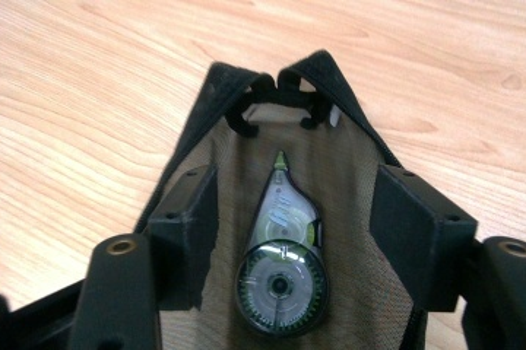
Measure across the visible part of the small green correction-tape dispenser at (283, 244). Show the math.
Actual span ≈ 3.7 cm
Endpoints: (249, 244), (320, 244)
Apparent span = 320 - 249 = 71 px
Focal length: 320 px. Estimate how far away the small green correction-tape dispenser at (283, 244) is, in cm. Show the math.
Depth = focal length · actual span / apparent span = 320 · 3.7 / 71 = 16.7 cm
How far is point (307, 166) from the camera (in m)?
0.201
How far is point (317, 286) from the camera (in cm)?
15.3
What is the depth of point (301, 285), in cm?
15.3
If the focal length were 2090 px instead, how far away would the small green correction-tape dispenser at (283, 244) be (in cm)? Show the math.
Depth = focal length · actual span / apparent span = 2090 · 3.7 / 71 = 108.9 cm
